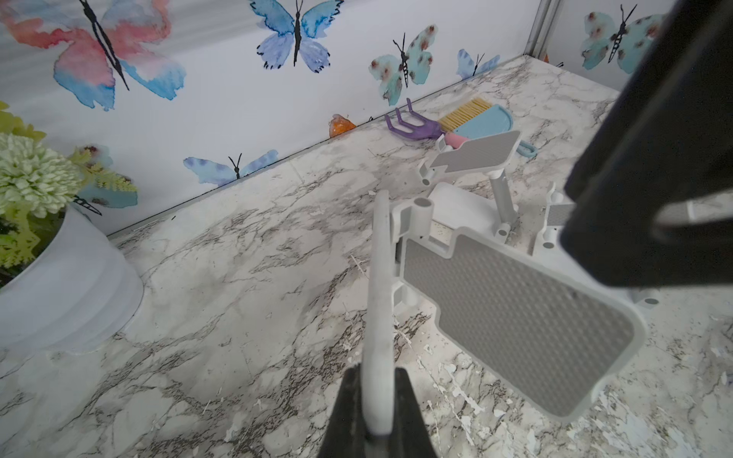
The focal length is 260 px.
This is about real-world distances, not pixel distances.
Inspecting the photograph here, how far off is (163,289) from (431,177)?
0.346 m

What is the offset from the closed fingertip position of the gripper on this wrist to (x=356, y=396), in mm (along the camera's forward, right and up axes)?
(-20, -4, 6)

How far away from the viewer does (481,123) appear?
452 mm

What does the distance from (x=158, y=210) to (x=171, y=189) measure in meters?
0.040

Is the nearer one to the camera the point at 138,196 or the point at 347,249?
the point at 347,249

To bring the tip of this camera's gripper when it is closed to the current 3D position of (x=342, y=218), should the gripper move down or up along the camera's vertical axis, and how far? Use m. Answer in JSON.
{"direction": "up", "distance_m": 0.070}

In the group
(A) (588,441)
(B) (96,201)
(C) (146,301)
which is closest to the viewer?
(A) (588,441)

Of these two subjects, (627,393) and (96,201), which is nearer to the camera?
(627,393)

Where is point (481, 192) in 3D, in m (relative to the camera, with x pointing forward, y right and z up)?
(0.370, 0.161, 0.055)

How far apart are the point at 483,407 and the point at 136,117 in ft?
1.656

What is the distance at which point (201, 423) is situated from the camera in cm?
23.4

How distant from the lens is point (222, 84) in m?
0.360

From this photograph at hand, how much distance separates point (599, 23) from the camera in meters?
0.520

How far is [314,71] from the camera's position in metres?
0.414

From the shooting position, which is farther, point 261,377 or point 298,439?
point 261,377

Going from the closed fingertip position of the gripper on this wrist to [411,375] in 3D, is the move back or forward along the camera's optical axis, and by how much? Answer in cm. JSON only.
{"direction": "forward", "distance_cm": 15.0}

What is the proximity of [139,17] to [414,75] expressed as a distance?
424mm

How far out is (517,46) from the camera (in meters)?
0.618

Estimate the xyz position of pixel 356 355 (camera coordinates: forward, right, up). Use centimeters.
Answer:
(25.8, -1.4, -11.5)

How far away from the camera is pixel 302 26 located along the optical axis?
369 millimetres

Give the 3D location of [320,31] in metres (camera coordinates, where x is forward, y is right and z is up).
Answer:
(0.384, -0.074, 0.284)

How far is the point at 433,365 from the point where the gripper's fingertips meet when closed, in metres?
0.179

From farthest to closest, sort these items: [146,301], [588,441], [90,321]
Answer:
[146,301]
[90,321]
[588,441]

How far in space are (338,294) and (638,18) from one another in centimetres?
70.9

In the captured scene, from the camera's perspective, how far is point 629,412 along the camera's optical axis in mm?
220

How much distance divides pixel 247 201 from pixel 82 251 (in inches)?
7.24

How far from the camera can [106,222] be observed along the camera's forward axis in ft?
1.252
